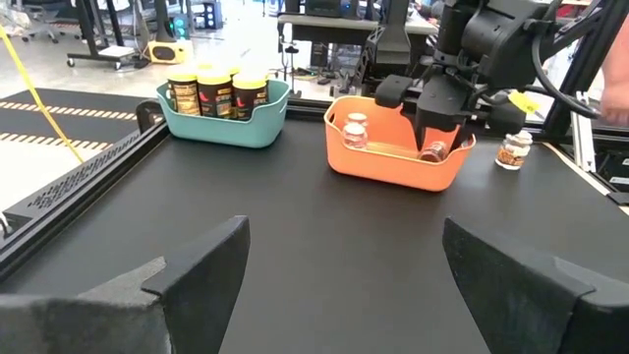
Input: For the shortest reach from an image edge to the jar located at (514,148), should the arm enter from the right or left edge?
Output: right
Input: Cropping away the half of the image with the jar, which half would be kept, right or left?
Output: left
